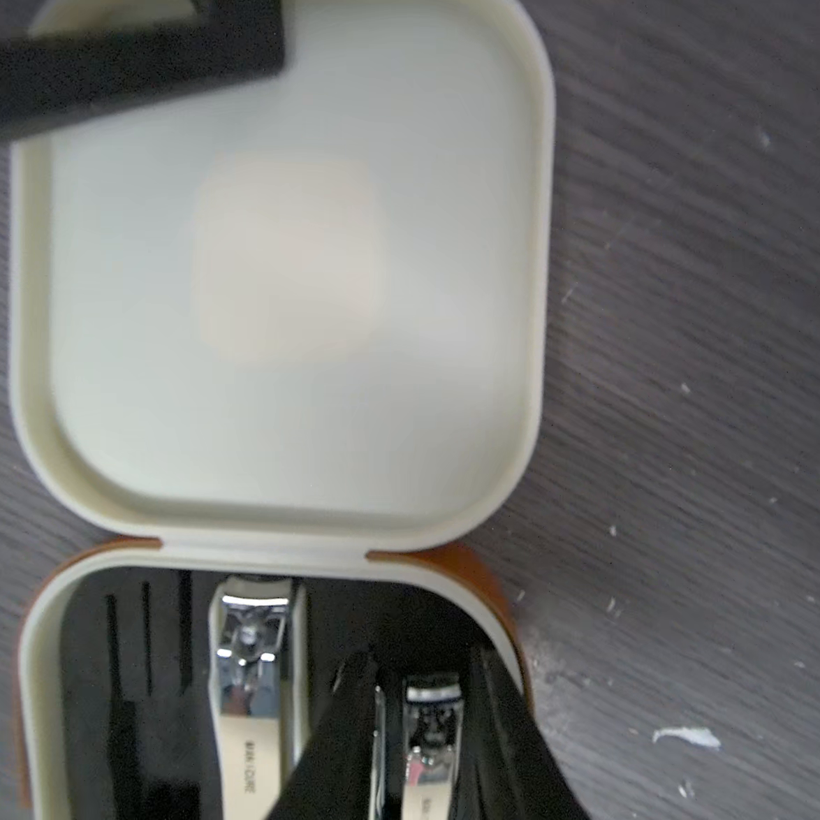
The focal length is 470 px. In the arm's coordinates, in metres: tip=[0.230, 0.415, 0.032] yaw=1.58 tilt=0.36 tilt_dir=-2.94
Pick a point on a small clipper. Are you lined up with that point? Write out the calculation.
Small clipper: pixel (430, 744)
Going straight down, the gripper lands at: (450, 624)
Error right in the picture: about 0.000 m
Error up in the picture: about 0.007 m (as if seen from straight overhead; perspective puts the point's pixel below the landing spot)
Picture right, in the arm's axes = (cos(yaw), sin(yaw)) = (cos(1.58), sin(1.58)) = (-0.009, 1.000)
Picture up, in the arm's axes = (-sin(yaw), cos(yaw)) = (-1.000, -0.009)
Move = error right * picture right + error up * picture up = 0.000 * (-0.009, 1.000) + 0.007 * (-1.000, -0.009) = (-0.007, 0.000) m
New position = tip + move = (0.230, 0.415) + (-0.007, 0.000) = (0.223, 0.415) m
Length of the move = sqrt((-0.007)^2 + 0.000^2) = 0.007 m
Lined up (within 0.02 m)? 0.007 < 0.02, so yes
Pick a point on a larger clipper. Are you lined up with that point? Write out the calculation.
Larger clipper: pixel (251, 671)
Going straight down, the gripper lands at: (450, 624)
Error right in the picture: about -0.039 m
Error up in the picture: about -0.001 m
Picture right, in the arm's axes = (cos(yaw), sin(yaw)) = (cos(1.58), sin(1.58)) = (-0.009, 1.000)
Picture up, in the arm's axes = (-sin(yaw), cos(yaw)) = (-1.000, -0.009)
Move = error right * picture right + error up * picture up = -0.039 * (-0.009, 1.000) + (-0.001) * (-1.000, -0.009) = (0.001, -0.039) m
New position = tip + move = (0.230, 0.415) + (0.001, -0.039) = (0.231, 0.376) m
Length of the move = sqrt(0.001^2 + (-0.039)^2) = 0.039 m
Lined up (within 0.02 m)? 0.039 >= 0.02, so no
